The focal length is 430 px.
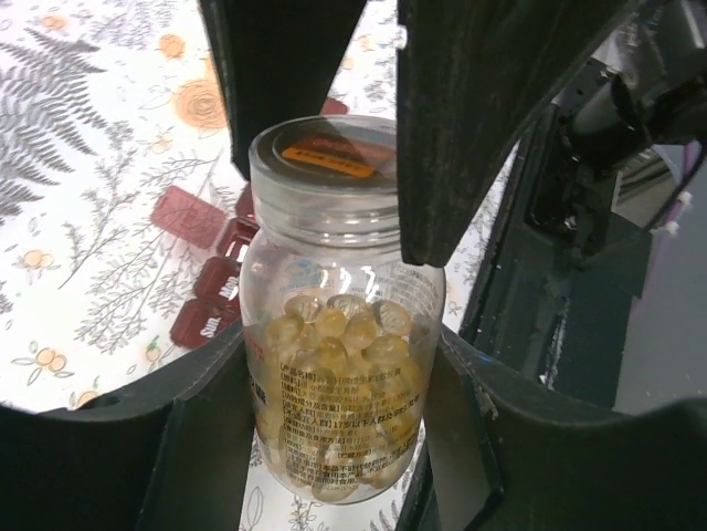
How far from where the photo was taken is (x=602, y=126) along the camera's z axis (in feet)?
1.09

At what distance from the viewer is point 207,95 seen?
317 mm

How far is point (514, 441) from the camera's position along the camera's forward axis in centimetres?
6.2

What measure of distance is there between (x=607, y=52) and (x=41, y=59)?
0.47 meters

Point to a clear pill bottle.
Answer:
(343, 365)

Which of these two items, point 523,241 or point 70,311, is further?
point 523,241

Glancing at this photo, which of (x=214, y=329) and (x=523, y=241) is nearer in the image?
(x=214, y=329)

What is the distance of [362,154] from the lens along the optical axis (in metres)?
0.09

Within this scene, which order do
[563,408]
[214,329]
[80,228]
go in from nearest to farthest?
[563,408] → [214,329] → [80,228]

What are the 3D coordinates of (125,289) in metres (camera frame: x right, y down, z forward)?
(-0.136, 0.012, 0.267)

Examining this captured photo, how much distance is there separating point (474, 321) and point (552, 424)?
0.27 m

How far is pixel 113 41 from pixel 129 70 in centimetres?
2.7

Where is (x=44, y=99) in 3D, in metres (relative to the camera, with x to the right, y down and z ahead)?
(-0.203, -0.115, 0.290)

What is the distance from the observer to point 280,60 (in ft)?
0.29

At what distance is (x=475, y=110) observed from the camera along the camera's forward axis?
63 millimetres

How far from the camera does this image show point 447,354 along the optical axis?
4.06 inches

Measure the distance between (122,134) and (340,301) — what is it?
0.27 m

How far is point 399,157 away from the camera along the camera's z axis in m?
0.07
